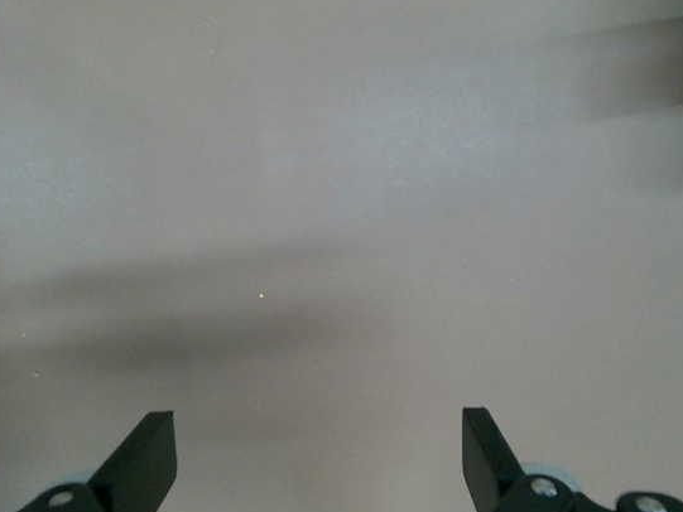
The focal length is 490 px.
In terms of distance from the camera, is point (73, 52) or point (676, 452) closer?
point (73, 52)

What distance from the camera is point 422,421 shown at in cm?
64.1

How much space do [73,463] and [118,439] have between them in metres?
0.072

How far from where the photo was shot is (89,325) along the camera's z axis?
0.636 m

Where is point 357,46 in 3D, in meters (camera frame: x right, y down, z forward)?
(0.019, -0.248, 0.567)

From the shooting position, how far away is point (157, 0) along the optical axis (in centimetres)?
56.7

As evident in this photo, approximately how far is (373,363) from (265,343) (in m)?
0.140

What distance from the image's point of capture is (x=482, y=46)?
1.843 ft

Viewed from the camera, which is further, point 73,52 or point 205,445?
point 205,445

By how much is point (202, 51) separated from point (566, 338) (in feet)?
1.875

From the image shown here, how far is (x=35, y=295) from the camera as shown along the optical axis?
0.633 m

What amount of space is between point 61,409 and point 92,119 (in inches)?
15.05

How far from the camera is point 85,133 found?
0.596 m

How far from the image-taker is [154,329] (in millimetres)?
634

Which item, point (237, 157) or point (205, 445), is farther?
point (205, 445)

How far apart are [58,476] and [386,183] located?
59.0cm

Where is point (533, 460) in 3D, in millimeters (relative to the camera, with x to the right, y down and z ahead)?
(253, 271, 644)

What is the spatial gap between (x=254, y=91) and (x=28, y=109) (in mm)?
279

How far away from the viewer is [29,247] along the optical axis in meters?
0.622

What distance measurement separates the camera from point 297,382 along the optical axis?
25.14 inches

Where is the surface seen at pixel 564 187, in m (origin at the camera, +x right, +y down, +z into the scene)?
(0.272, -0.084, 0.585)
